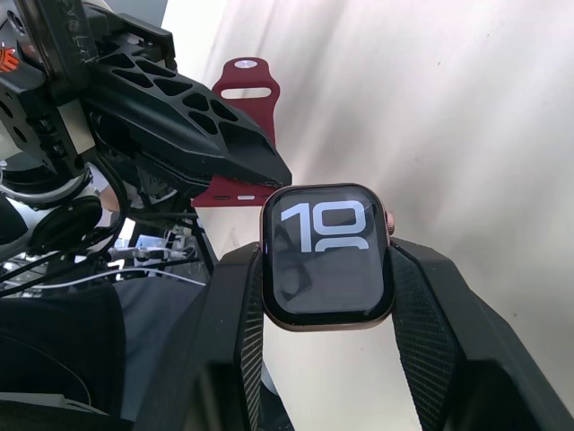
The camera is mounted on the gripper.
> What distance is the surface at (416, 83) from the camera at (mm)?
about 145 mm
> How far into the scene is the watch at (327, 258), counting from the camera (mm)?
about 93 mm
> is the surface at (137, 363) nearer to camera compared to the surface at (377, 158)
nope
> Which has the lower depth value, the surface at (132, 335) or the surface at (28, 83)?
the surface at (28, 83)
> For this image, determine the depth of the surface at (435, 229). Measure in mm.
about 128 mm
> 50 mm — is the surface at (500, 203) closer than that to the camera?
nope
